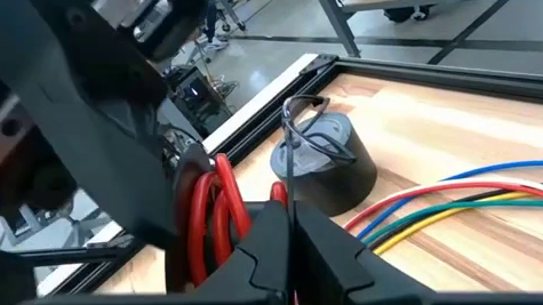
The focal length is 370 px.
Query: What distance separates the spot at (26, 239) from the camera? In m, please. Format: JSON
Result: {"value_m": 2.147}
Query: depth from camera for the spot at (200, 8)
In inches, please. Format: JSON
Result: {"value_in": 6.0}
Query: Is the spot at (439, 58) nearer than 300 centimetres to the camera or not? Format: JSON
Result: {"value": true}
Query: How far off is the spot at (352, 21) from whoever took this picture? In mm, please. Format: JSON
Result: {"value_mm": 2944}
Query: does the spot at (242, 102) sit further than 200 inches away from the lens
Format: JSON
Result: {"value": false}
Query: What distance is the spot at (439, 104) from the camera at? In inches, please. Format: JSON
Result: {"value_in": 18.8}
